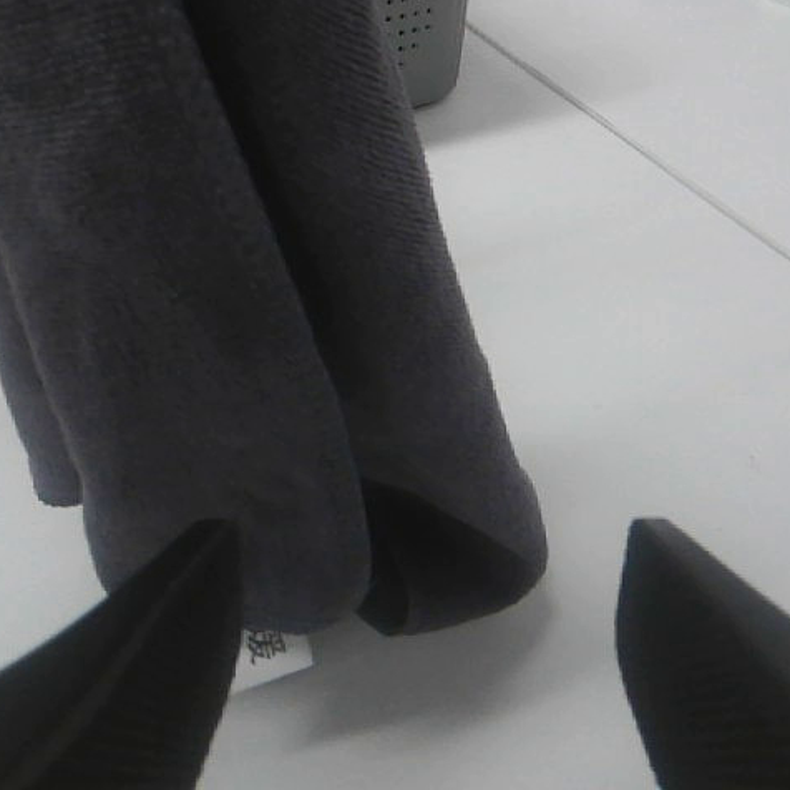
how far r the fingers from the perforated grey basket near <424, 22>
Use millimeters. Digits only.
396
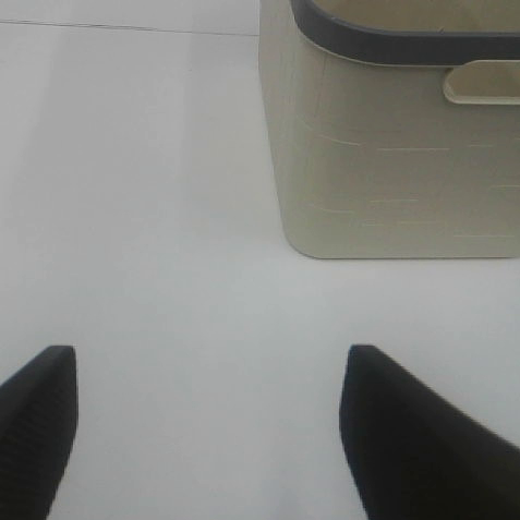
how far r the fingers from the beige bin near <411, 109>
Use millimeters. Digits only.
273
